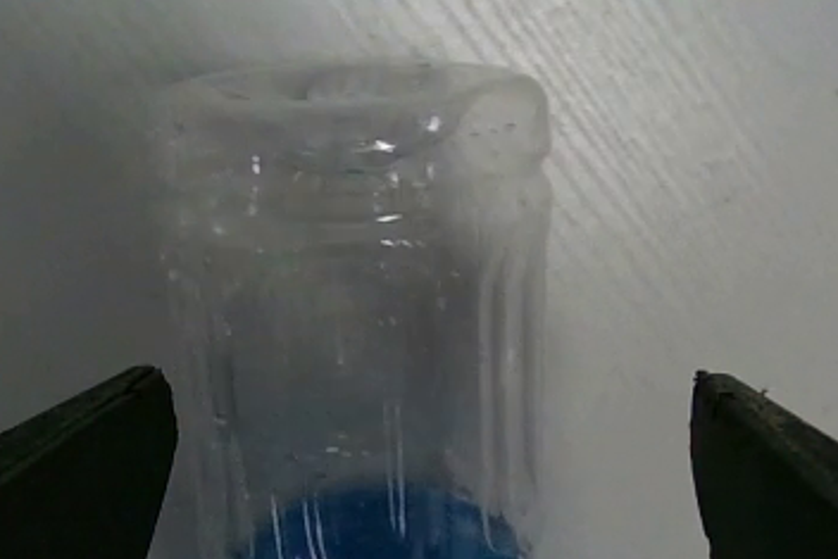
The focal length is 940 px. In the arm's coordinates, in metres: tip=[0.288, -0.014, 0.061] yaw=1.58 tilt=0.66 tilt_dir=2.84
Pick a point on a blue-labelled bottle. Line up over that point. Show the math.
Blue-labelled bottle: pixel (360, 208)
Going straight down, the gripper lands at: (382, 307)
Offset right in the picture ≈ -0.004 m
Offset up in the picture ≈ 0.021 m
Picture right, in the arm's axes = (cos(yaw), sin(yaw)) = (cos(1.58), sin(1.58)) = (-0.009, 1.000)
Picture up, in the arm's axes = (-sin(yaw), cos(yaw)) = (-1.000, -0.009)
Move = offset right * picture right + offset up * picture up = -0.004 * (-0.009, 1.000) + 0.021 * (-1.000, -0.009) = (-0.021, -0.004) m
Target = tip + move = (0.288, -0.014) + (-0.021, -0.004) = (0.267, -0.018) m
Distance to move = sqrt((-0.021)^2 + (-0.004)^2) = 0.021 m
Lined up before moving (within 0.02 m)? 0.021 >= 0.02, so no
